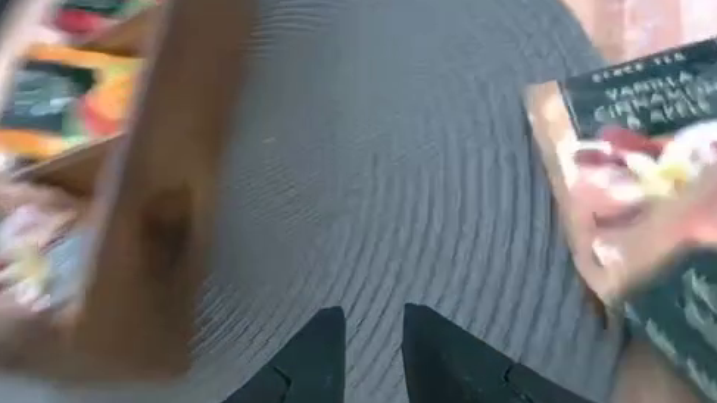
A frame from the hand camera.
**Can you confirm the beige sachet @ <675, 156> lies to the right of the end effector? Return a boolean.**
True

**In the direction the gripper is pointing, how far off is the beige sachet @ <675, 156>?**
Around 3 centimetres

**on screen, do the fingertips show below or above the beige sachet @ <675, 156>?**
Below

